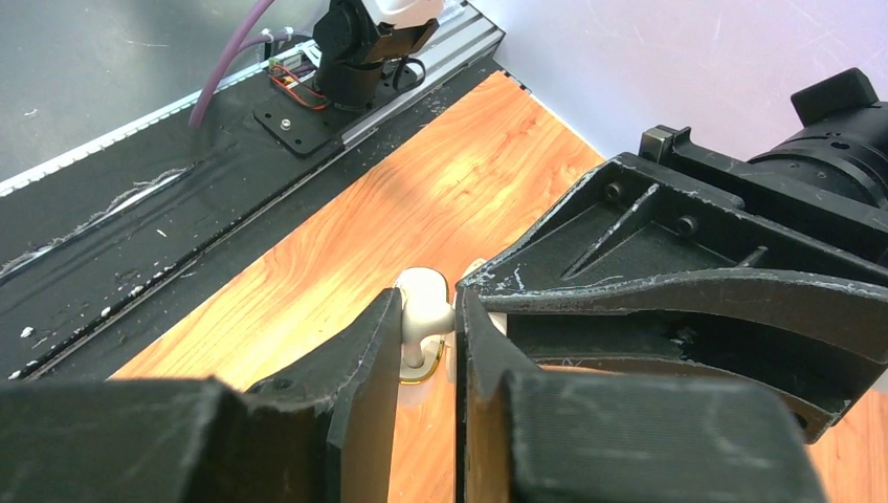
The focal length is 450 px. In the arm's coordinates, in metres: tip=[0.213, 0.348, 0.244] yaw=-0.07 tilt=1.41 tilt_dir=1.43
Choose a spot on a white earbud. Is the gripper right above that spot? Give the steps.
White earbud: pixel (424, 304)
Where the gripper would land: (421, 303)
Gap right in the image ≈ -0.001 m
Gap up in the image ≈ -0.002 m
Image right, in the arm's axes = (cos(yaw), sin(yaw)) = (cos(-0.07), sin(-0.07)) = (0.998, -0.070)
Image up, in the arm's axes = (-sin(yaw), cos(yaw)) = (0.070, 0.998)
Move = gap right × image right + gap up × image up = -0.001 × (0.998, -0.070) + (-0.002) × (0.070, 0.998) = (-0.001, -0.002) m
New position = tip + move = (0.213, 0.348) + (-0.001, -0.002) = (0.212, 0.346) m
Length of the move = √((-0.001)² + (-0.002)²) = 0.002 m
Lined up (within 0.02 m)? 0.002 < 0.02, so yes
